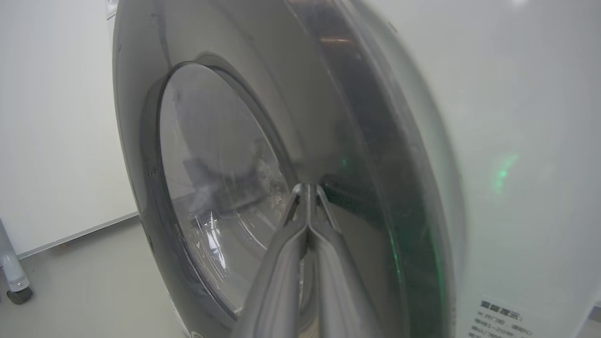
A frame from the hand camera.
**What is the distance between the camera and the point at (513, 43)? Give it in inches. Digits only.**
4.0

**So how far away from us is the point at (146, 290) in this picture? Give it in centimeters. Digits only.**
69.7

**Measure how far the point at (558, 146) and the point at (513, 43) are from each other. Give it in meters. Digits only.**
0.052

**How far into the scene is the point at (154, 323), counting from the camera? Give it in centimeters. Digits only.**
58.3

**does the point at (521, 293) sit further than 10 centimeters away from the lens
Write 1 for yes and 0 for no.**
1

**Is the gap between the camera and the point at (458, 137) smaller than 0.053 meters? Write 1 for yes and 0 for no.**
0

